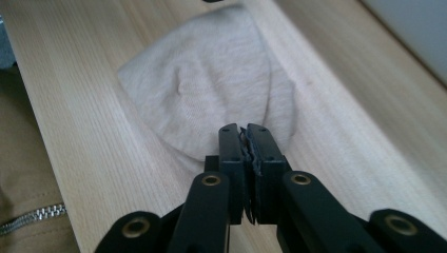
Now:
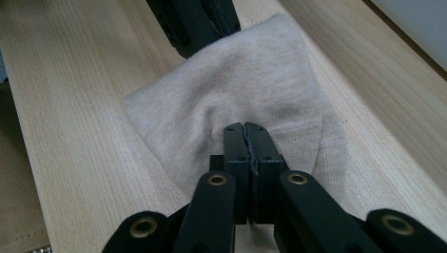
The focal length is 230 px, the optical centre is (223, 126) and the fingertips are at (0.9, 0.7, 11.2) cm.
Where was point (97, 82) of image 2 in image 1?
[93, 56]
